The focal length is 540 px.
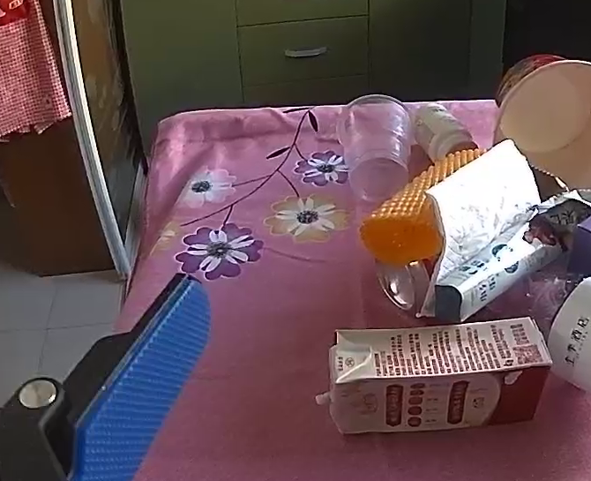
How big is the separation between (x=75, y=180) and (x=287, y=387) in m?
1.23

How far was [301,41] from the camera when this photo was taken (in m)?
1.79

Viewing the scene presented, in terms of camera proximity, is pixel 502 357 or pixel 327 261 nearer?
pixel 502 357

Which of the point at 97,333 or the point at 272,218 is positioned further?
the point at 97,333

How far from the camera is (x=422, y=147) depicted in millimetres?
530

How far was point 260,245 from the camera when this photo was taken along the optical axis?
45.1 cm

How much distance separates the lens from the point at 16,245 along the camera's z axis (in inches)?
67.15

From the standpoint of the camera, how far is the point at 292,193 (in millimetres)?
511

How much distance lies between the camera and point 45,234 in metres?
1.49

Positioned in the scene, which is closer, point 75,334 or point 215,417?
point 215,417

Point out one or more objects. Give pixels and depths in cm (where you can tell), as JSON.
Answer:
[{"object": "clear cup", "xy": [377, 141]}, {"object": "crumpled bag", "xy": [490, 236], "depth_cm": 30.9}, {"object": "orange bottle", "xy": [411, 219], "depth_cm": 28.5}, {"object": "tipped paper bucket", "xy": [570, 126], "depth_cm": 44.0}, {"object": "milk carton", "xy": [437, 373], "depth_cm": 26.3}]

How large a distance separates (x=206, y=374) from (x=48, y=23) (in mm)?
1105

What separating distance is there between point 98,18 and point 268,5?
589 mm

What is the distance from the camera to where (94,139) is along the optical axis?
137.9 cm

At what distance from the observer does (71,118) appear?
4.175 ft

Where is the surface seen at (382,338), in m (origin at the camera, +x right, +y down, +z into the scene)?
(0.045, 0.053, 0.287)

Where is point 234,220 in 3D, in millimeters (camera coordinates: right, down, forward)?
(-55, -17, 483)

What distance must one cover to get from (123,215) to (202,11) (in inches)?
28.04
